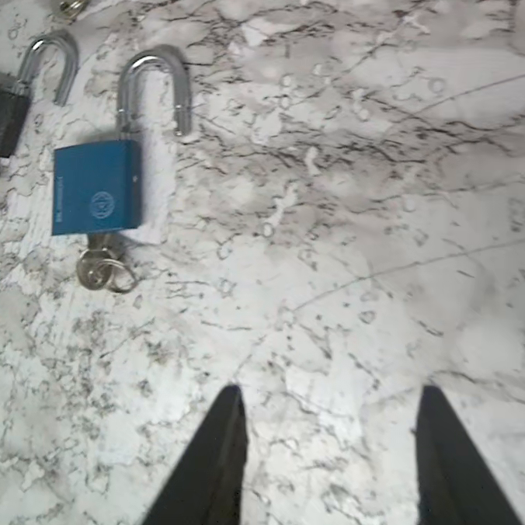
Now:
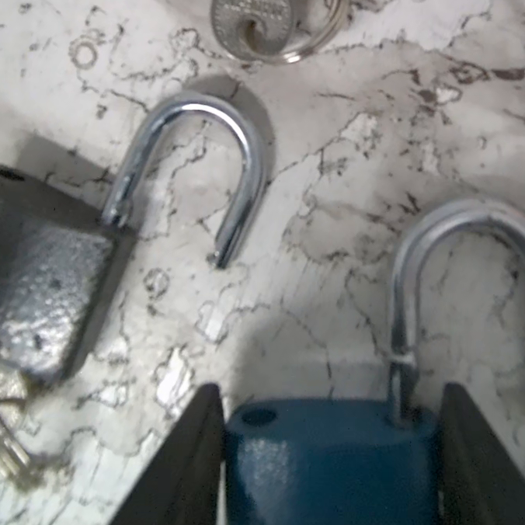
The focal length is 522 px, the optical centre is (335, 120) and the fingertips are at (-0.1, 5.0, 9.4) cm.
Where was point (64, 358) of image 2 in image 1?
out of view
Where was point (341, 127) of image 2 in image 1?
[104, 40]
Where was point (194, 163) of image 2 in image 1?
[52, 67]
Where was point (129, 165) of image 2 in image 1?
[25, 72]
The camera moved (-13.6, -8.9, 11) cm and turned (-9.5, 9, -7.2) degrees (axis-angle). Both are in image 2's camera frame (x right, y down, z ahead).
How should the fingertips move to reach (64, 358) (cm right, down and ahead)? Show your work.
In image 1: out of view, so can't triangulate
Estimated depth ~ 9.7 cm
Right of the camera ~ -5.0 cm
Down from the camera ~ 4.2 cm
From the fingertips = (right, down, depth) - fingertips = (-5.0, 4.2, 9.7) - (-0.1, 5.0, 9.4) = (-4.9, -0.8, 0.3) cm
Is that point where the fingertips would close? maybe
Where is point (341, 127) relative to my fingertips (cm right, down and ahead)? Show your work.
In image 1: (104, 40)
Lens distortion: small
With the camera's turn undone = (104, 40) rotated by (9.5, -9, 7.2) degrees = (3, -102)
Parallax in x = 3 - 341 = -338 px
Pixels from centre = 3 - 335 = -332 px
Depth = (focal length * move right - pixels from centre * move ahead) / parallax = (522 * (-13.6) - (-332) * 11) / (-338) = (-7099.2 - (-3652)) / (-338) = -3447.2 / (-338) = 10.2 cm
Right of the camera = (x - centre x) * depth / focal length = (341 - 335) * 10.2 / 522 = 0.1 cm
Down from the camera = (y - centre y) * depth / focal length = (127 - 120) * 10.2 / 522 = 0.1 cm
From the fingertips = (right, down, depth) - fingertips = (0.1, 0.1, 10.2) - (-0.1, 5.0, 9.4) = (0.2, -4.9, 0.8) cm
Is that point where the fingertips would close? no
